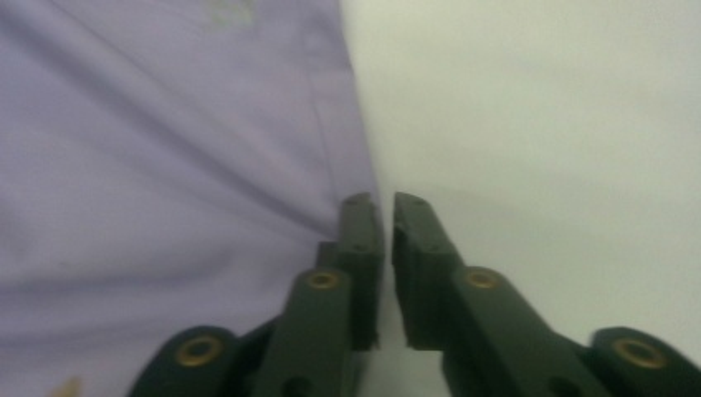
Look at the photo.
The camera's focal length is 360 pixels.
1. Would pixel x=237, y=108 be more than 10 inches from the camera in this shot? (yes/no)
No
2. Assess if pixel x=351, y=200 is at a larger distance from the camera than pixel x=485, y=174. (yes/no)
No
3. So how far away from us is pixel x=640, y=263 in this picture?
The camera depth at pixel x=640, y=263 is 5.2 inches.
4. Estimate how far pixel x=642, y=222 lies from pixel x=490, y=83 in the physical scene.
The distance of pixel x=490, y=83 from pixel x=642, y=222 is about 3.0 inches.
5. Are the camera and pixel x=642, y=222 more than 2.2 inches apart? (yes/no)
Yes
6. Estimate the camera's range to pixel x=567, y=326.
The depth of pixel x=567, y=326 is 5.1 inches.
